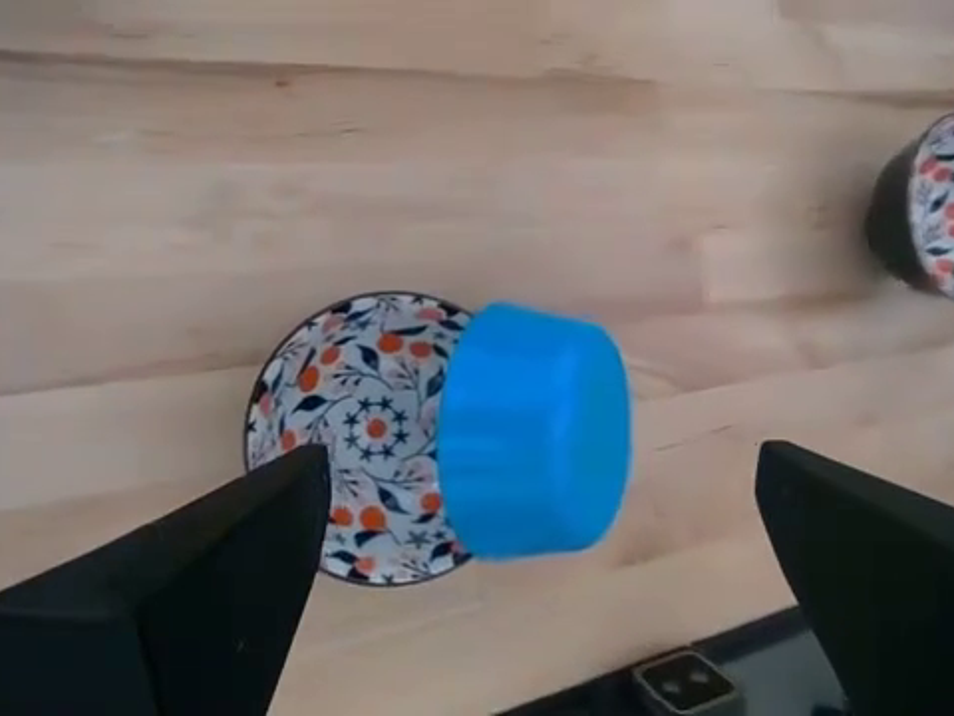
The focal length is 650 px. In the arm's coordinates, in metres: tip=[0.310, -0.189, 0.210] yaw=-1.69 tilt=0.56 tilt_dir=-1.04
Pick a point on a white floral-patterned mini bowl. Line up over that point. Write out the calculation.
White floral-patterned mini bowl: at (348, 390)
Where the gripper would land: (319, 398)
Offset right in the image: about 0.014 m
Offset up in the image: about 0.003 m
Image right, in the arm's axes = (cos(yaw), sin(yaw)) = (cos(-1.69), sin(-1.69)) = (-0.119, -0.993)
Image up, in the arm's axes = (-sin(yaw), cos(yaw)) = (0.993, -0.119)
Move = offset right * image right + offset up * image up = 0.014 * (-0.119, -0.993) + 0.003 * (0.993, -0.119) = (0.001, -0.014) m
New position = tip + move = (0.310, -0.189) + (0.001, -0.014) = (0.311, -0.203) m
Distance to move = sqrt(0.001^2 + (-0.014)^2) = 0.014 m
Lined up to begin with (within 0.02 m)? 0.014 < 0.02, so yes
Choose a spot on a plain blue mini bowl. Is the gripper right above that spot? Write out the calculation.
Plain blue mini bowl: at (533, 410)
Where the gripper would land: (319, 398)
Offset right in the image: about 0.063 m
Offset up in the image: about -0.002 m
Image right, in the arm's axes = (cos(yaw), sin(yaw)) = (cos(-1.69), sin(-1.69)) = (-0.119, -0.993)
Image up, in the arm's axes = (-sin(yaw), cos(yaw)) = (0.993, -0.119)
Move = offset right * image right + offset up * image up = 0.063 * (-0.119, -0.993) + (-0.002) * (0.993, -0.119) = (-0.009, -0.062) m
New position = tip + move = (0.310, -0.189) + (-0.009, -0.062) = (0.301, -0.251) m
Distance to move = sqrt((-0.009)^2 + (-0.062)^2) = 0.063 m
Lined up (within 0.02 m)? 0.063 >= 0.02, so no
